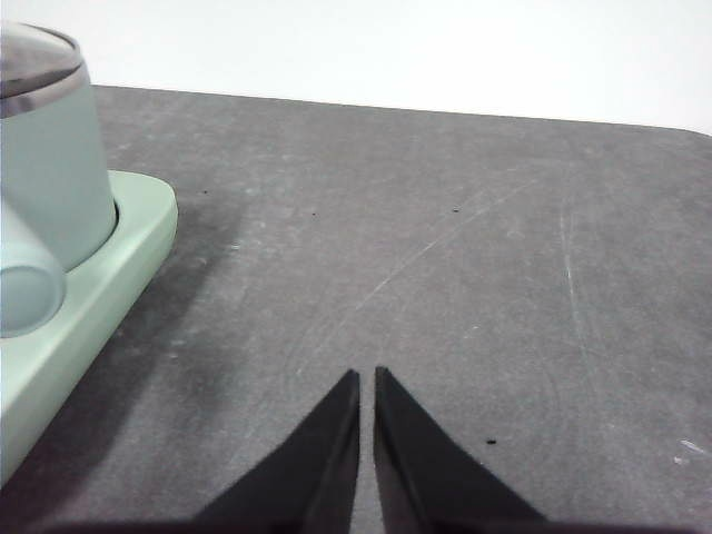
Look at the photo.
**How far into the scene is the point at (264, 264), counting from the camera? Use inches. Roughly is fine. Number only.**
14

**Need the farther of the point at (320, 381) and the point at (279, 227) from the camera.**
point at (279, 227)

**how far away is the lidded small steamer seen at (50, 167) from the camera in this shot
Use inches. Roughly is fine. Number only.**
9

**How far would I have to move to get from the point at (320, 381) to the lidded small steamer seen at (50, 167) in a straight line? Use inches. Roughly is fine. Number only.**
7

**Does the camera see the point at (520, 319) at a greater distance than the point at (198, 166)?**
no

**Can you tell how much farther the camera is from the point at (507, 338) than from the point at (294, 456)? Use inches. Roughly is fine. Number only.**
9

